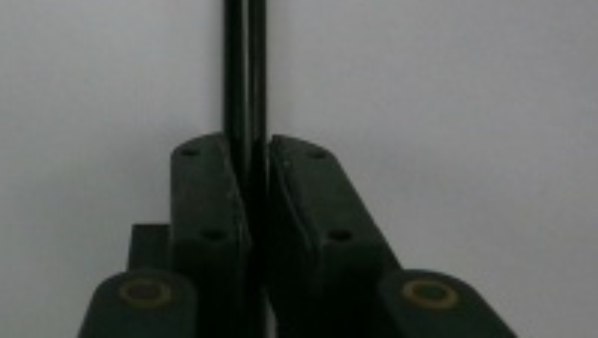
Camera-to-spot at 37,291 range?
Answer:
10.8 cm
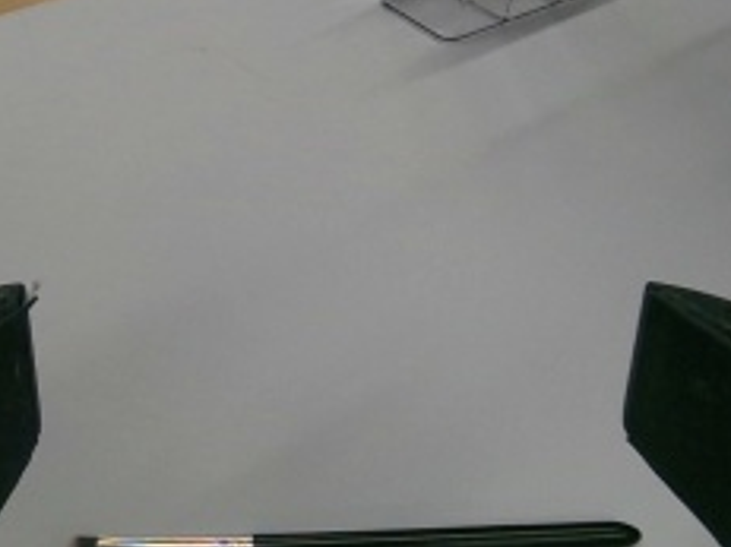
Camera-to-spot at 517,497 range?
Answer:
20.1 cm
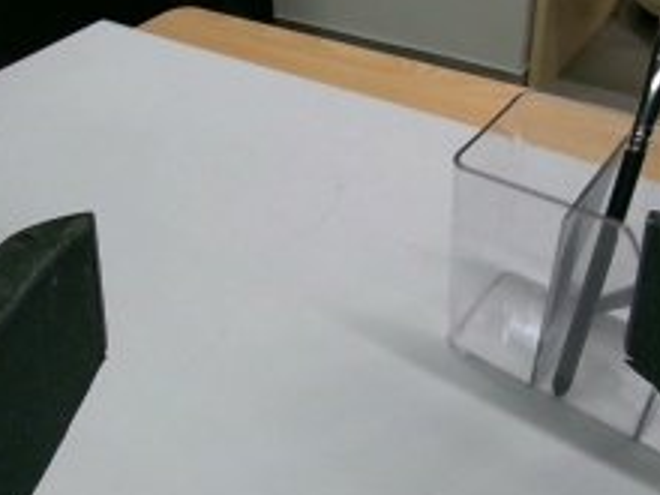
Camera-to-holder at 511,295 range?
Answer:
25.1 cm
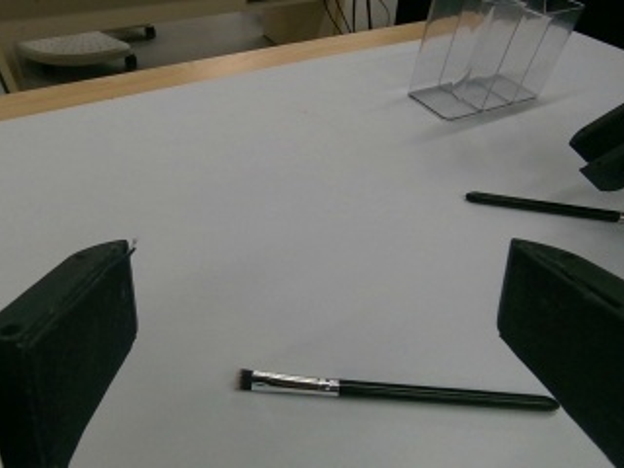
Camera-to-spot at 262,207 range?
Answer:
28.9 cm
